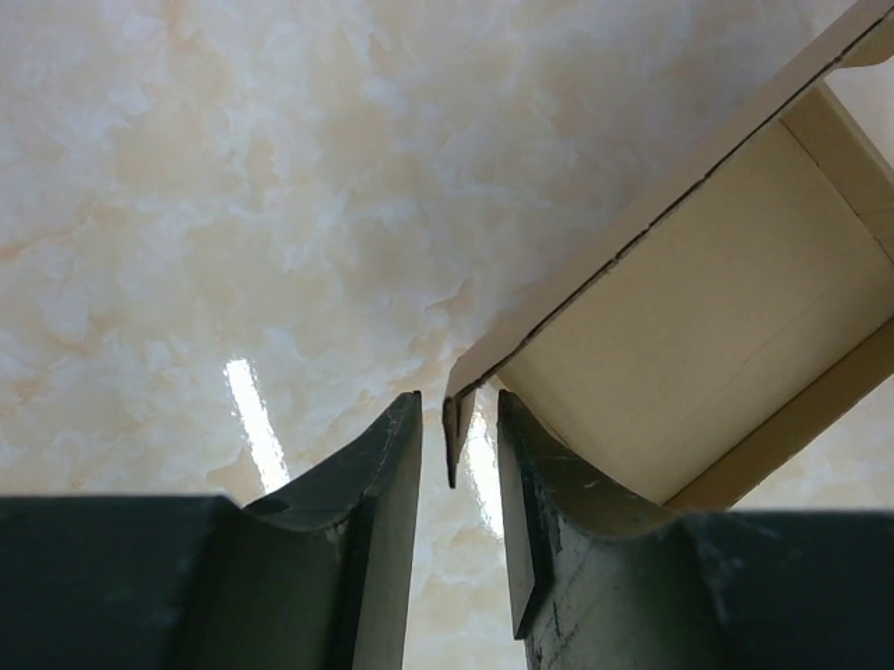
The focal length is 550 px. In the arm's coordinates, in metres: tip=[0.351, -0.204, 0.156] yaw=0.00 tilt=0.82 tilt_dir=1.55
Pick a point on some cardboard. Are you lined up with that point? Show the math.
Cardboard: at (799, 261)
Spot straight below the gripper: (453, 357)
Offset right in the image: about 0.181 m
Offset up in the image: about 0.051 m
Image right, in the arm's axes = (cos(yaw), sin(yaw)) = (cos(0.00), sin(0.00)) = (1.000, 0.000)
Image up, in the arm's axes = (-sin(yaw), cos(yaw)) = (0.000, 1.000)
Move = offset right * image right + offset up * image up = 0.181 * (1.000, 0.000) + 0.051 * (0.000, 1.000) = (0.181, 0.051) m
Goal = tip + move = (0.351, -0.204) + (0.181, 0.051) = (0.532, -0.153) m
Distance to move = sqrt(0.181^2 + 0.051^2) = 0.188 m
Lined up (within 0.02 m)? 0.188 >= 0.02, so no
